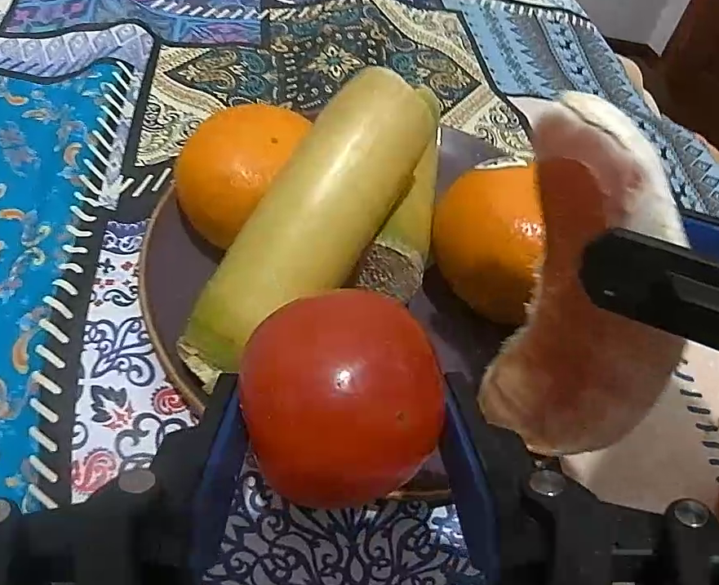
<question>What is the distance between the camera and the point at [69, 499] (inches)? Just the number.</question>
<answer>5.2</answer>
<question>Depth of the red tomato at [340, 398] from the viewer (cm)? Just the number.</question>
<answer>9.2</answer>
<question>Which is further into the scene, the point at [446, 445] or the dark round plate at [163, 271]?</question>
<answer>dark round plate at [163, 271]</answer>
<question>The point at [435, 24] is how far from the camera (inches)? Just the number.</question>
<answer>13.6</answer>
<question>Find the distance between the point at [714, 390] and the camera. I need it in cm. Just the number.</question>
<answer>21.3</answer>
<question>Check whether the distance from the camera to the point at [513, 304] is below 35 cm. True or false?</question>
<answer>True.</answer>
